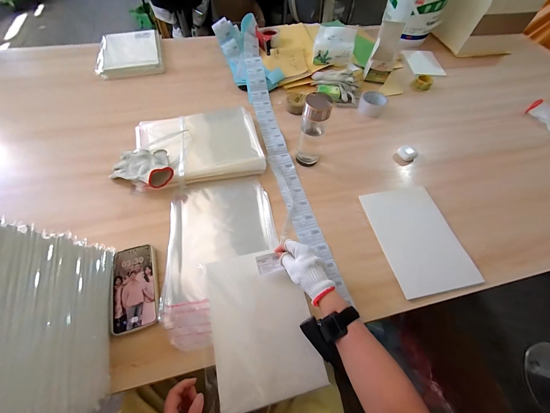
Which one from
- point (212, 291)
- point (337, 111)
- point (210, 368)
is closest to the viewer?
point (210, 368)

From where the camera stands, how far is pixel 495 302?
46.85 inches

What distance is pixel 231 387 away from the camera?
39.8cm

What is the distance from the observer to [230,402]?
38.9cm

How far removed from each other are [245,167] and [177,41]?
2.624ft

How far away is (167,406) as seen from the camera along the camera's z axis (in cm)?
34.0

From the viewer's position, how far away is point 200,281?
48.2 cm

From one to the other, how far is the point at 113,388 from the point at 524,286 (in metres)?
1.70

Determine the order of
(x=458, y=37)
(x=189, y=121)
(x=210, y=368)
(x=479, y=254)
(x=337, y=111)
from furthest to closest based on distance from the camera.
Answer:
1. (x=458, y=37)
2. (x=337, y=111)
3. (x=189, y=121)
4. (x=479, y=254)
5. (x=210, y=368)

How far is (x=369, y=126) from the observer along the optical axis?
2.500ft

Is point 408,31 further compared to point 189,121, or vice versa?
point 408,31

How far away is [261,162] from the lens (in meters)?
0.63

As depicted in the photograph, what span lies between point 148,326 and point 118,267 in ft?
0.45

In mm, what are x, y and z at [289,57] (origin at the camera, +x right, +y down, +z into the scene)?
(56, -590, 922)

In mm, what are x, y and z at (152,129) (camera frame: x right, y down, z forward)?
(-355, -223, 677)

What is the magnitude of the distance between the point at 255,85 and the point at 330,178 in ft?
1.46

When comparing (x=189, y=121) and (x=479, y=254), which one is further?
(x=189, y=121)

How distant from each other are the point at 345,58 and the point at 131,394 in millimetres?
1142

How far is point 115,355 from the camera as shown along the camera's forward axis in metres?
0.41

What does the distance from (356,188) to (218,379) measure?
1.726 feet

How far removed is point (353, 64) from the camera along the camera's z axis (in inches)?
36.17

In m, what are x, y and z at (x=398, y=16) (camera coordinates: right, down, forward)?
(0.531, -0.813, 1.000)
